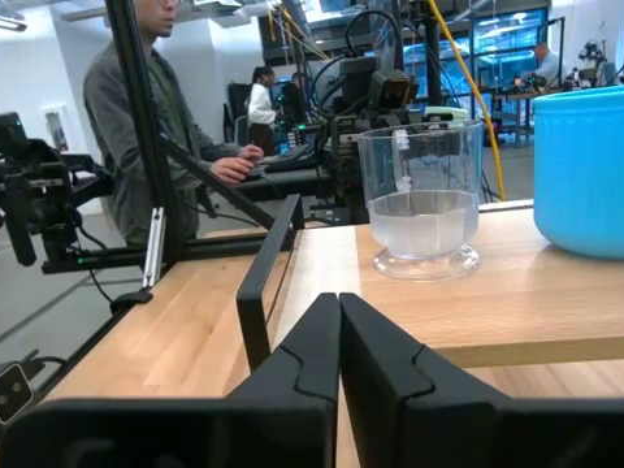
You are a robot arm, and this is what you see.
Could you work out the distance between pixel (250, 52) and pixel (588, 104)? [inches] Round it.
226 in
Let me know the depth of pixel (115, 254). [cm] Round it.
84 cm
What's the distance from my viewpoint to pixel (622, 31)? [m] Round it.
3.69 m
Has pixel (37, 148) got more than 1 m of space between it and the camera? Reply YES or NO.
NO
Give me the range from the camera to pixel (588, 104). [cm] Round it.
22 cm
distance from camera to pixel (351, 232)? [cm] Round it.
36 cm
